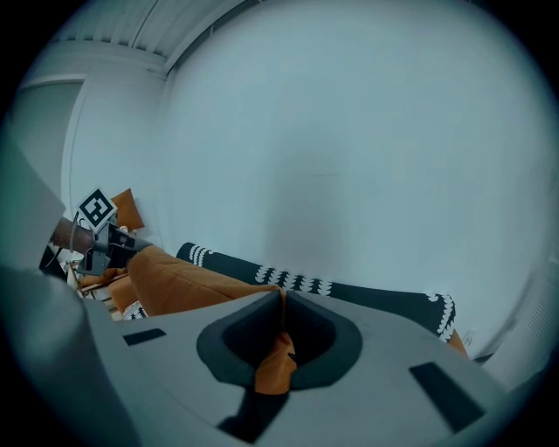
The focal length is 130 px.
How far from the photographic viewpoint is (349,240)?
1.326 feet

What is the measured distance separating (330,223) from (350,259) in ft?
0.463

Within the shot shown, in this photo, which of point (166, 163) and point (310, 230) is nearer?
point (310, 230)

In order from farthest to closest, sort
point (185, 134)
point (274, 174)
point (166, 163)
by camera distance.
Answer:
1. point (166, 163)
2. point (185, 134)
3. point (274, 174)

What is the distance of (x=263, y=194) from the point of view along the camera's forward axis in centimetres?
51.8

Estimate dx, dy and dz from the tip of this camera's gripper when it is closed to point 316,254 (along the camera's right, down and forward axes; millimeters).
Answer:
(127, 59, 359)

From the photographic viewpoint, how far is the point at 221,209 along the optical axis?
65.2 cm

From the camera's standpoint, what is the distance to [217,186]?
63.9 centimetres

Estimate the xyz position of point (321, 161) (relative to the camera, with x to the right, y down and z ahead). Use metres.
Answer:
(0.124, -0.199, 0.396)

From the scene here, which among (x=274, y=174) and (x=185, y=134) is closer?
(x=274, y=174)

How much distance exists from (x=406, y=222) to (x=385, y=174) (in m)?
0.157

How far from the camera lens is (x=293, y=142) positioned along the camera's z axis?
42.2 cm

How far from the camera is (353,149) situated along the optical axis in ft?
1.134

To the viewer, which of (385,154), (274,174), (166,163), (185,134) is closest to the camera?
(385,154)

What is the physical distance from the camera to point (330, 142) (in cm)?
37.1

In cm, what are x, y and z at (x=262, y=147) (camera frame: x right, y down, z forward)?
(-8.3, -30.4, 47.9)

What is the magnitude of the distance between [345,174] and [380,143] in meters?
0.145

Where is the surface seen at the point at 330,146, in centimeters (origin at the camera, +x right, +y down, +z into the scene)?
(14.9, -24.6, 37.3)

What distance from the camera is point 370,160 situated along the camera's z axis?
0.330 meters

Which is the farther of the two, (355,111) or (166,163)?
(166,163)

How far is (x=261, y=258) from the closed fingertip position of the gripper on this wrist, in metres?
0.502

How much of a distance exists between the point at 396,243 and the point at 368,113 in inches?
16.21

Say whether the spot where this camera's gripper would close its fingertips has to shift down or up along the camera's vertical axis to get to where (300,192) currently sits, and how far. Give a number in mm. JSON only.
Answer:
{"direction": "up", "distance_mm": 161}

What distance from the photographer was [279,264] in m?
0.547

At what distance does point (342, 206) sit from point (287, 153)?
265mm

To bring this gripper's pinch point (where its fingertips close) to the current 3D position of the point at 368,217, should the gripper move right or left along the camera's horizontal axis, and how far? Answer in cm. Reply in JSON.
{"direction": "right", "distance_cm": 26.6}

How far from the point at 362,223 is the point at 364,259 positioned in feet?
0.407
